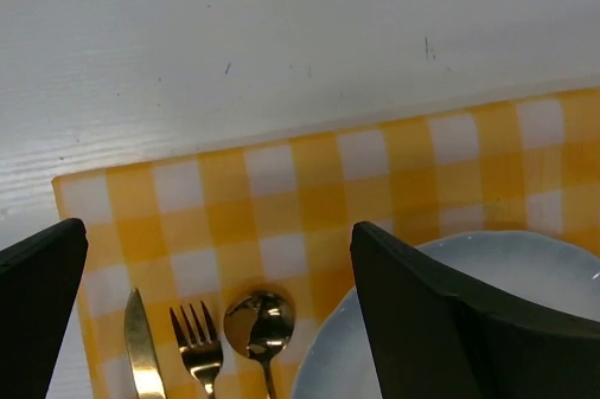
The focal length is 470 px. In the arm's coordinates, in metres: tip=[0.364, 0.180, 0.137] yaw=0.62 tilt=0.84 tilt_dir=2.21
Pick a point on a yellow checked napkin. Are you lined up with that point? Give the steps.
Yellow checked napkin: pixel (319, 188)
Where the gripper would land if lowered vertically: (227, 201)
Error right in the picture ≈ 0.050 m
Error up in the picture ≈ 0.007 m
Picture right, in the arm's axes = (cos(yaw), sin(yaw)) = (cos(0.62), sin(0.62)) = (0.814, 0.581)
Picture up, in the arm's axes = (-sin(yaw), cos(yaw)) = (-0.581, 0.814)
Move = error right * picture right + error up * picture up = 0.050 * (0.814, 0.581) + 0.007 * (-0.581, 0.814) = (0.037, 0.035) m
Goal = tip + move = (0.364, 0.180) + (0.037, 0.035) = (0.401, 0.215) m
Distance to move = sqrt(0.037^2 + 0.035^2) = 0.051 m
Lined up (within 0.02 m)? 0.051 >= 0.02, so no
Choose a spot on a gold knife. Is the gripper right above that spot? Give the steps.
Gold knife: pixel (146, 388)
Where the gripper would land if lowered vertically: (227, 201)
Error right in the picture ≈ -0.046 m
Error up in the picture ≈ -0.110 m
Picture right, in the arm's axes = (cos(yaw), sin(yaw)) = (cos(0.62), sin(0.62)) = (0.814, 0.581)
Picture up, in the arm's axes = (-sin(yaw), cos(yaw)) = (-0.581, 0.814)
Move = error right * picture right + error up * picture up = -0.046 * (0.814, 0.581) + (-0.110) * (-0.581, 0.814) = (0.026, -0.116) m
Goal = tip + move = (0.364, 0.180) + (0.026, -0.116) = (0.390, 0.064) m
Distance to move = sqrt(0.026^2 + (-0.116)^2) = 0.119 m
Lined up (within 0.02 m)? 0.119 >= 0.02, so no
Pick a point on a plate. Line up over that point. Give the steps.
Plate: pixel (348, 390)
Where the gripper would land if lowered vertically: (227, 201)
Error right in the picture ≈ 0.065 m
Error up in the picture ≈ -0.099 m
Picture right, in the arm's axes = (cos(yaw), sin(yaw)) = (cos(0.62), sin(0.62)) = (0.814, 0.581)
Picture up, in the arm's axes = (-sin(yaw), cos(yaw)) = (-0.581, 0.814)
Move = error right * picture right + error up * picture up = 0.065 * (0.814, 0.581) + (-0.099) * (-0.581, 0.814) = (0.110, -0.043) m
Goal = tip + move = (0.364, 0.180) + (0.110, -0.043) = (0.474, 0.137) m
Distance to move = sqrt(0.110^2 + (-0.043)^2) = 0.118 m
Already lined up (within 0.02 m)? 0.118 >= 0.02, so no
